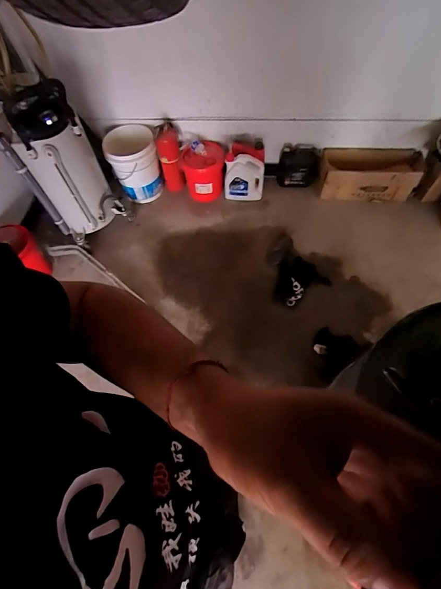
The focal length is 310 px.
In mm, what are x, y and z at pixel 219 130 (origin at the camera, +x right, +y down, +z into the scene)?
(-8, -972, 1842)

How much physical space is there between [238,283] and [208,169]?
2.224 feet

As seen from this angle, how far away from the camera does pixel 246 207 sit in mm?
1969

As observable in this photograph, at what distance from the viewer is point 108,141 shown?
71.55 inches

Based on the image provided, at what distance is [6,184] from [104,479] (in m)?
1.66

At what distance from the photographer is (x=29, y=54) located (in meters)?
1.16

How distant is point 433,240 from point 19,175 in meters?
2.23

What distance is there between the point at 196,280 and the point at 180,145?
2.663 ft

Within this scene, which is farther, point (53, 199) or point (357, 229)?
point (357, 229)

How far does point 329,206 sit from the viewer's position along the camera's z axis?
1.91m

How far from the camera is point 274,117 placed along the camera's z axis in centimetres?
175.8

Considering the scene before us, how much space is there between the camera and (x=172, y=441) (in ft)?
1.18

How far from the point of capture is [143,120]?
172.1 centimetres

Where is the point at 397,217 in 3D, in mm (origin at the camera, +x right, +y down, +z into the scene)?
(1083, -472, 1898)

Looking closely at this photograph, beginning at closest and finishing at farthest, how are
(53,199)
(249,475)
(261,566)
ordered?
(249,475) → (261,566) → (53,199)

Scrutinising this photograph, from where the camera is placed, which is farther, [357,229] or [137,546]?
[357,229]

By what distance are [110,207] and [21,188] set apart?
437mm

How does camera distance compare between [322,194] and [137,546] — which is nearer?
[137,546]

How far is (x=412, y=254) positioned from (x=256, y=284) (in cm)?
97.7

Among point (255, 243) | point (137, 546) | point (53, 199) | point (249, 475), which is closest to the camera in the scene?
point (249, 475)

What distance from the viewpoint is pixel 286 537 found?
1.18 m

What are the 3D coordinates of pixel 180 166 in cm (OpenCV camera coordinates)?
(-23.5, -74.1, 178.4)

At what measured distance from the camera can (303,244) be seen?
1.96m
